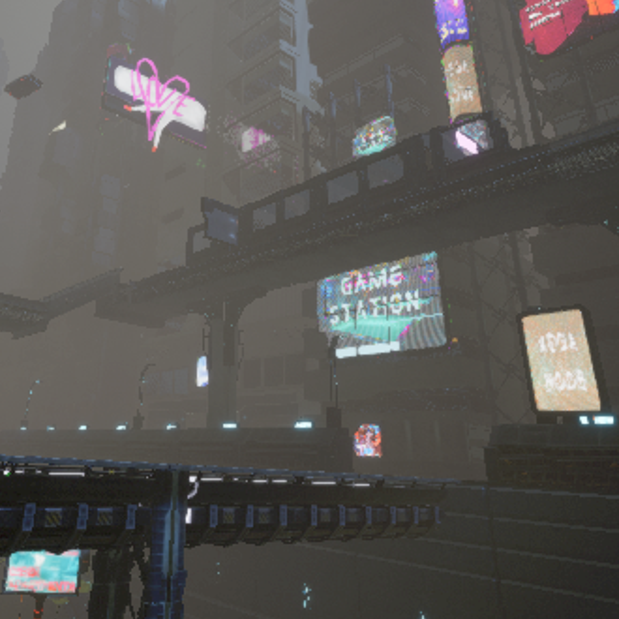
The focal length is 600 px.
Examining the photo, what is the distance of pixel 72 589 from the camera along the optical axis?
71.0ft

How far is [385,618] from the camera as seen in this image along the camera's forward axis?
27.0 meters

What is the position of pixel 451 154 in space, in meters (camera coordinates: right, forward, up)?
(7.31, 32.80, 8.43)

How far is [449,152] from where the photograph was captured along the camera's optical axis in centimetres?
3258

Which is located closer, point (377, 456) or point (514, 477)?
point (514, 477)

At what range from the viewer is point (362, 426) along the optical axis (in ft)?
137

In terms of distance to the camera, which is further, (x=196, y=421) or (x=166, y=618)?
(x=196, y=421)

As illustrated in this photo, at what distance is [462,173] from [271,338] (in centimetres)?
3043

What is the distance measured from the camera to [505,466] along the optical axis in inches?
980

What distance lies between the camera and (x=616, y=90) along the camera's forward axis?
3534 centimetres

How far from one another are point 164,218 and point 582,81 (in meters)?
49.5

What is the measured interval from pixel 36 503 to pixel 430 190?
20.9 meters

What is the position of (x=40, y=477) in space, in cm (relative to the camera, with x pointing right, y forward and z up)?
(-610, 1356, -371)

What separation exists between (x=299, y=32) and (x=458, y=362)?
43901 mm

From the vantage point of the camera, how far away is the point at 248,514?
59.7 ft

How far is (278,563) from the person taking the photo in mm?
30889

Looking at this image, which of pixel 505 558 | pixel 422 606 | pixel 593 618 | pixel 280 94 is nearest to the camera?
pixel 593 618

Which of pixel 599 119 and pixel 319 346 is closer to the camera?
pixel 599 119

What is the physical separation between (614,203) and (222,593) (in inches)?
1012

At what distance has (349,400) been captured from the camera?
4459 centimetres

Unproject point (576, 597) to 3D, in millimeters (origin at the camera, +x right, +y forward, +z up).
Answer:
(7846, 22557, -8465)

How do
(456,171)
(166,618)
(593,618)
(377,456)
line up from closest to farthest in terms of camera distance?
(166,618), (593,618), (456,171), (377,456)

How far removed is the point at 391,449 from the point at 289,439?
1003 cm
